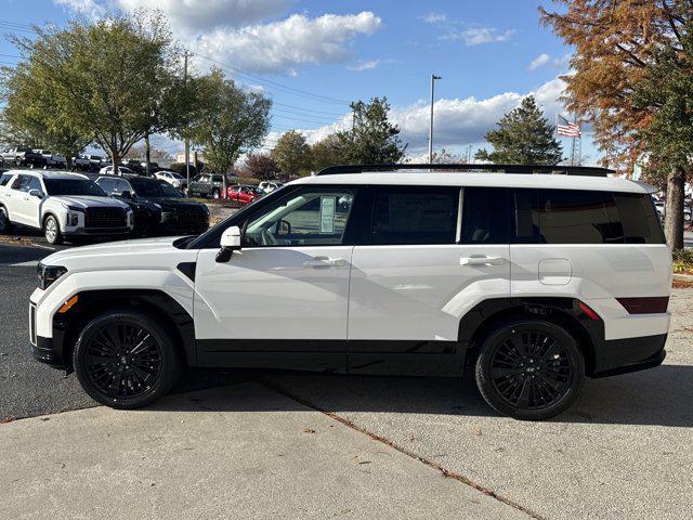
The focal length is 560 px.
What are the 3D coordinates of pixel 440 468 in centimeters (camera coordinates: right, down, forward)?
(56, 125, 335)

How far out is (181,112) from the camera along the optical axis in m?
26.0

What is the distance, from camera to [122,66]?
2373 centimetres

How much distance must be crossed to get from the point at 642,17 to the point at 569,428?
1239 centimetres

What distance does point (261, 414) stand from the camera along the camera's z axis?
4.12m

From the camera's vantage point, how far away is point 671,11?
13250 millimetres

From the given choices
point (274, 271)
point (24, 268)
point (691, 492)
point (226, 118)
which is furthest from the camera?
point (226, 118)

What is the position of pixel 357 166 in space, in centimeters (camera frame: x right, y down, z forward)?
(9, -73, 438)

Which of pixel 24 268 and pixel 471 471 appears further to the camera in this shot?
pixel 24 268

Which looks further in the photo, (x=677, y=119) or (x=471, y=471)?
(x=677, y=119)

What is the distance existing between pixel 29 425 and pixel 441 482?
9.24ft

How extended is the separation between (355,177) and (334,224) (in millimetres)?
397

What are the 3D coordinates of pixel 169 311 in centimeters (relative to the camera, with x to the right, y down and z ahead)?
(-129, 37, 406)

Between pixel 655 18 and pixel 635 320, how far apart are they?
12541 millimetres

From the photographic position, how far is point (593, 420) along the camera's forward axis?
4.12 meters

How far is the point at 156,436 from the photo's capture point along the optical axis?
12.3 ft

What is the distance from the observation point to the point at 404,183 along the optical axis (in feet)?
13.5

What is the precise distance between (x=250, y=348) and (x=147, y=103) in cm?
2313

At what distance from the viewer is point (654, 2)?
510 inches

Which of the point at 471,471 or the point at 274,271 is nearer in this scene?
the point at 471,471

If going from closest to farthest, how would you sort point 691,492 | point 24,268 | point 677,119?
point 691,492 → point 24,268 → point 677,119

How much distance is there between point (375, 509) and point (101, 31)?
25703 millimetres

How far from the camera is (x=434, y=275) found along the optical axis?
3.94 meters
